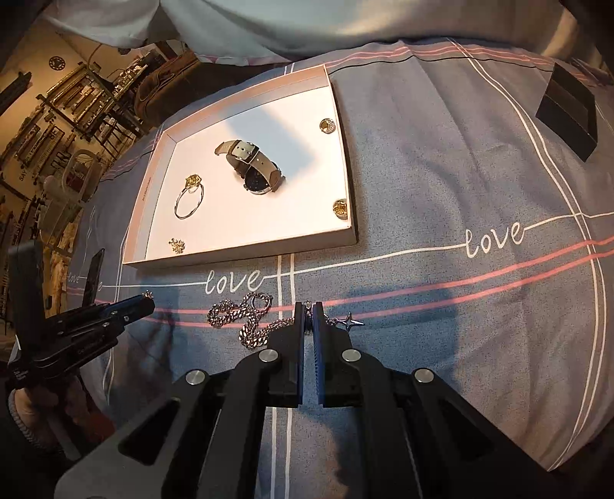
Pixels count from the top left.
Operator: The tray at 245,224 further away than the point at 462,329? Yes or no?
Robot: Yes
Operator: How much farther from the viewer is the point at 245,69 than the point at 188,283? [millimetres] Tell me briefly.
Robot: The point at 245,69 is 180 millimeters farther back.
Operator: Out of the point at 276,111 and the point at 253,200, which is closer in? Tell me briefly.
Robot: The point at 253,200.
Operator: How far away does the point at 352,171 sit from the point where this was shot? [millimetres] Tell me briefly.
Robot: It's roughly 219 millimeters from the lens.
